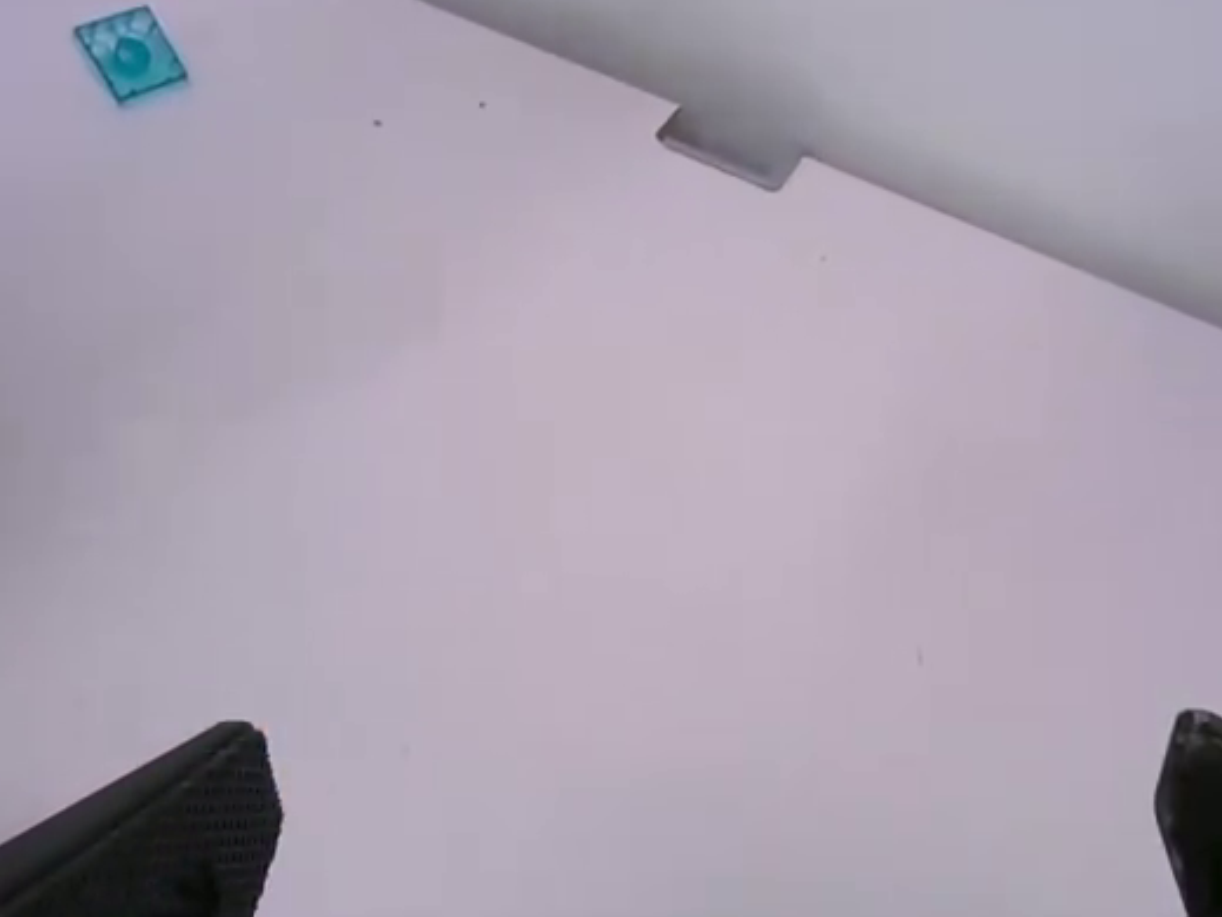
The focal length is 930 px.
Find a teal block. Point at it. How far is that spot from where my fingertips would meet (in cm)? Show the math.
Where the fingertips would meet: at (714, 769), depth ≈ 9.5 cm
Teal block: at (130, 57), depth ≈ 40.4 cm
Forward = object depth - fingertip depth = 40.4 - 9.5 = 30.9 cm
Right of the fingertips ≈ -25.6 cm
Down from the fingertips ≈ -20.0 cm
Total distance = sqrt(forward^2 + right^2 + down^2) = sqrt(30.9^2 + (-25.6)^2 + (-20.0)^2) = 44.8 cm
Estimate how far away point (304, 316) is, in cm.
35.0
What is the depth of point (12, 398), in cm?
31.7
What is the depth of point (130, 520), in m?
0.297
